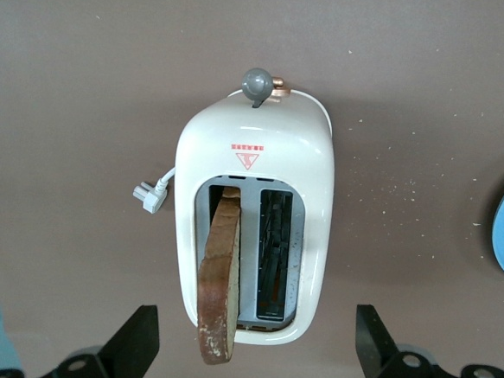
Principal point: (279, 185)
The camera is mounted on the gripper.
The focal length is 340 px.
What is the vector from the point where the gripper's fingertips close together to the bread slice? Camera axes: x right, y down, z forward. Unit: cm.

(-2.9, -0.3, 5.2)

